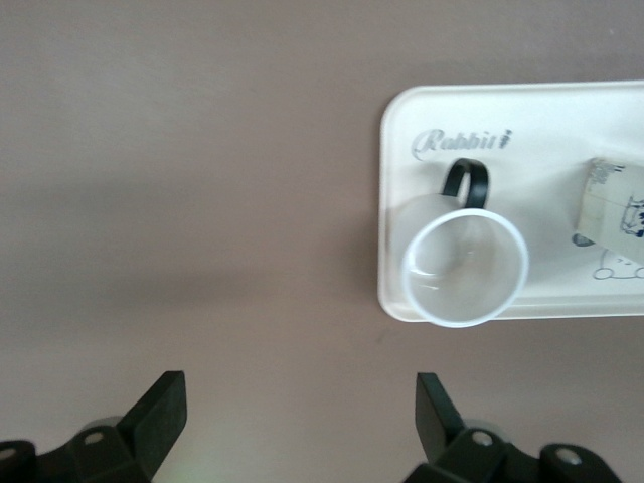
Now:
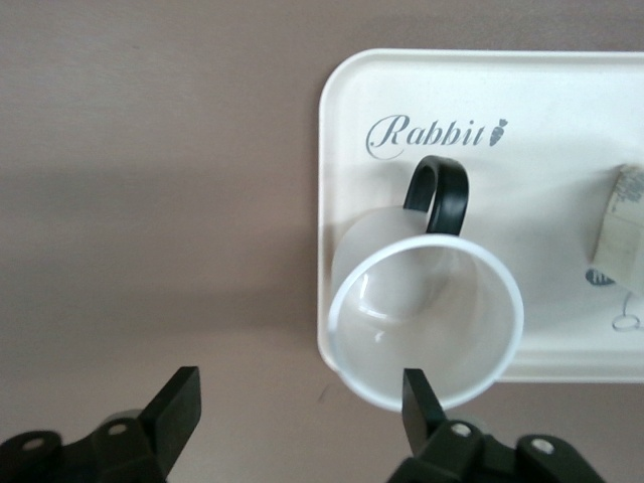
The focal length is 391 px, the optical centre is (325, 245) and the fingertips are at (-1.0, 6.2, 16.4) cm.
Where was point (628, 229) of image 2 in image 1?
[599, 203]
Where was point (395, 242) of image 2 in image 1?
[441, 216]
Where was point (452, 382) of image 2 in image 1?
[479, 311]
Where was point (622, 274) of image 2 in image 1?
[596, 235]
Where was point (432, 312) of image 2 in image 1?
[462, 268]
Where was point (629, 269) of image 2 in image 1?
[600, 231]
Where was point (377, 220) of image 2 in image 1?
[424, 204]
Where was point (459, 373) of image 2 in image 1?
[484, 305]
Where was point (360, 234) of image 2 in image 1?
[413, 214]
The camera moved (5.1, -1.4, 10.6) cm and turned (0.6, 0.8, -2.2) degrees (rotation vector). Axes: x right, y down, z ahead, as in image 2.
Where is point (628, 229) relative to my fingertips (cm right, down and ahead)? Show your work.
Match in image 1: (599, 203)
Lens distortion: small
Without the rotation = (599, 203) rotated by (-0.6, -0.8, 2.2) degrees = (592, 218)
Shift in x = 592 − 628 = -36 px
Pixels from centre = 592 − 325 = 267 px
Depth = (focal length × move right − pixels from centre × move ahead) / shift = (391 × 5.1 − 267 × 10.6) / (-36) = (1994.1 − 2830.2) / (-36) = -836.1 / (-36) = 23.2 cm
Right of the camera ≈ 18.2 cm
Down from the camera ≈ -1.0 cm
Offset = (right, down, depth) − fingertips = (18.2, -1.0, 23.2) − (-1.0, 6.2, 16.4) = (19.2, -7.2, 6.8) cm
Would closing now pinch that exact spot? no
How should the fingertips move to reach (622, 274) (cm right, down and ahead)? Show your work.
Match in image 1: (596, 235)
Lens distortion: small
Without the rotation = (596, 235) rotated by (-0.6, -0.8, 2.2) degrees = (588, 249)
Shift in x = 588 − 622 = -34 px
Pixels from centre = 588 − 325 = 263 px
Depth = (focal length × move right − pixels from centre × move ahead) / shift = (391 × 5.1 − 263 × 10.6) / (-34) = (1994.1 − 2787.8) / (-34) = -793.7 / (-34) = 23.3 cm
Right of the camera ≈ 17.9 cm
Down from the camera ≈ 1.7 cm
Offset = (right, down, depth) − fingertips = (17.9, 1.7, 23.3) − (-1.0, 6.2, 16.4) = (18.9, -4.5, 6.9) cm
Would closing now pinch that exact spot? no
